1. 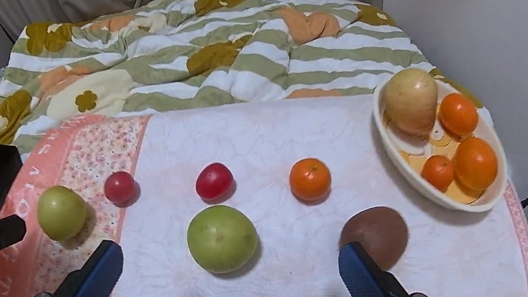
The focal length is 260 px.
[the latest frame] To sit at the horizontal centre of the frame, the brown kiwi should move left.
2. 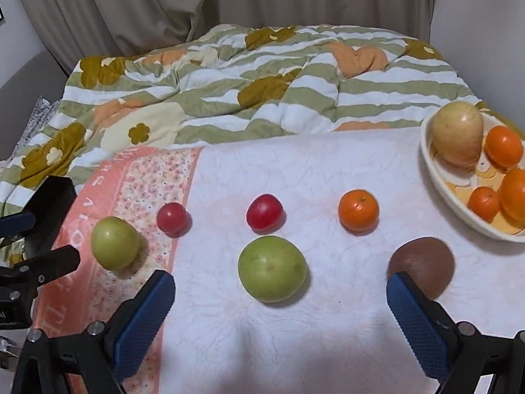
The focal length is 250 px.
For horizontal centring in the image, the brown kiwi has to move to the left.
